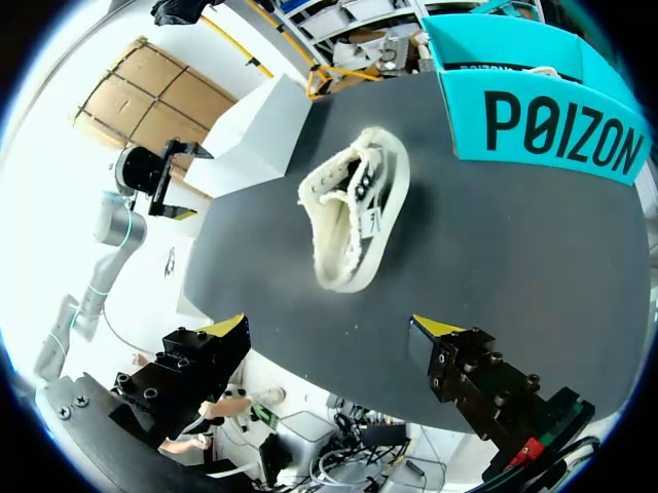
Prompt: 6 inches: is the sneaker at <355, 216> farther than that from the camera?
Response: Yes.

Prompt: What's the depth to pixel <177, 100>? In inches, please.
Response: The camera sees pixel <177, 100> at a depth of 37.8 inches.

Prompt: I want to know how far pixel <304, 253> is from the camera. In inches, please.
Response: Seen from the camera, pixel <304, 253> lies at a depth of 14.7 inches.

Prompt: How far away from the viewer does pixel <464, 342> sit? In inches, please.
Response: The range from the camera to pixel <464, 342> is 2.6 inches.

